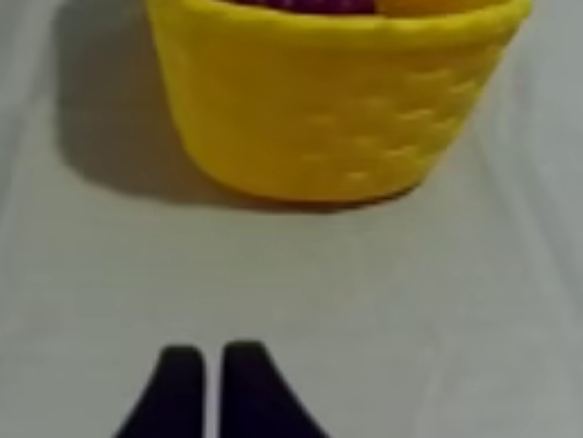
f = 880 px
I'd like the distance from the camera to the point at (511, 430).
A. 0.16 m
B. 0.68 m
C. 0.33 m

C

Along the viewing direction, how far away is the point at (522, 155)?
A. 0.47 m
B. 0.76 m

A

What distance is the point at (452, 157) from the camera at?
A. 0.31 m
B. 1.03 m
C. 0.69 m
D. 0.47 m

D

So how far away from us is the point at (300, 10) in this picture?
A. 0.23 m
B. 0.05 m
C. 0.50 m
D. 0.11 m

C

How far away from the viewer does the point at (73, 3) sit?
A. 0.57 m
B. 0.33 m
C. 0.98 m

A

